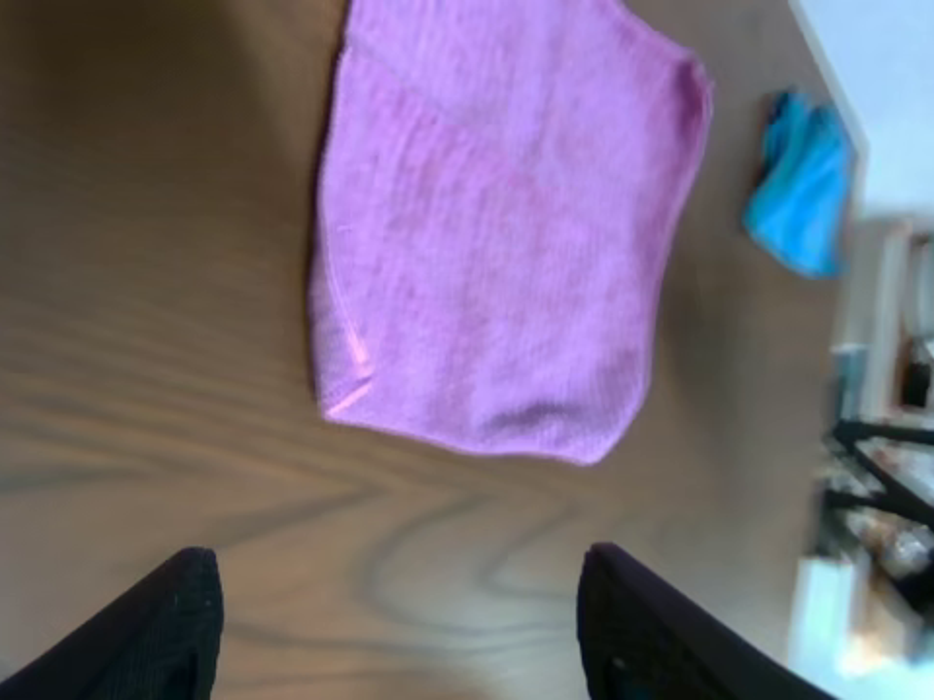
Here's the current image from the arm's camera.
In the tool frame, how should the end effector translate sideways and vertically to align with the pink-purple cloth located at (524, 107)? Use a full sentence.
The in-plane displacement from the gripper axis to the pink-purple cloth located at (524, 107) amounts to 7.5 centimeters right and 3.9 centimeters up.
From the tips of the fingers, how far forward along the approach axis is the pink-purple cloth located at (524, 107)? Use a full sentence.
For the fingertips to be even with the pink-purple cloth located at (524, 107), the arm must advance 30.3 centimeters.
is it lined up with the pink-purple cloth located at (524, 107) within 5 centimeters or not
No.
